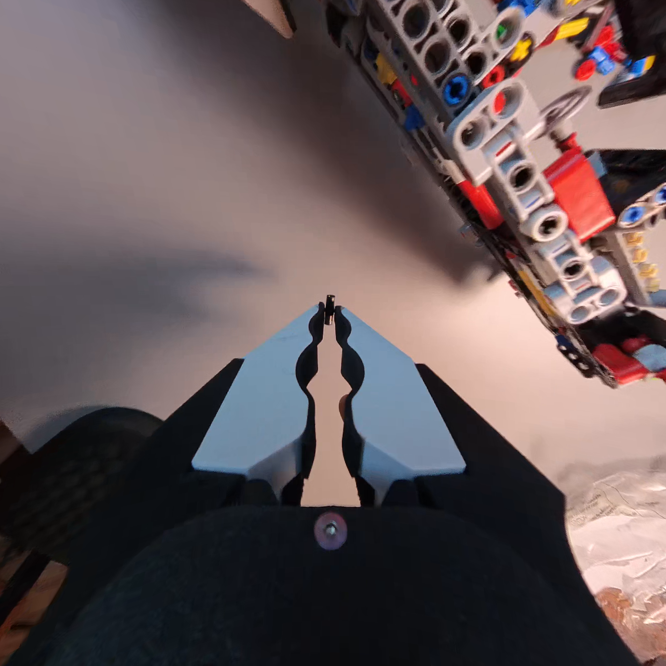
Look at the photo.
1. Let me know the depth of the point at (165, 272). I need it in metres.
Its depth is about 0.173 m.
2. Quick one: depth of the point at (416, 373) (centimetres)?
Its depth is about 9.1 cm.
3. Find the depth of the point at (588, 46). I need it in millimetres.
139 mm from the camera.
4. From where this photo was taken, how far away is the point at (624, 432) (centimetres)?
About 26.6 cm from the camera.
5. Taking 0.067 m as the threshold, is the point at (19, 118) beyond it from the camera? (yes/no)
Yes.
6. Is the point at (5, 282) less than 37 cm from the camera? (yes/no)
Yes.
